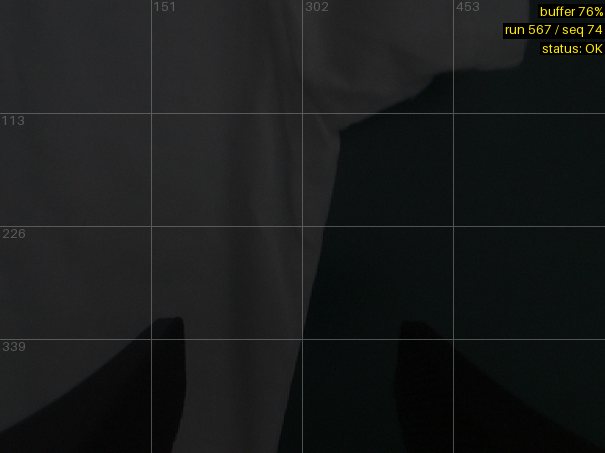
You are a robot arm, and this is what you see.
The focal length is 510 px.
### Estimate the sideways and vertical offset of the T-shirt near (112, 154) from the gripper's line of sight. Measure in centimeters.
Left 6.4 centimetres and up 3.1 centimetres.

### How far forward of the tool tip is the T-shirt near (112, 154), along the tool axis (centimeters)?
7.8 centimetres.

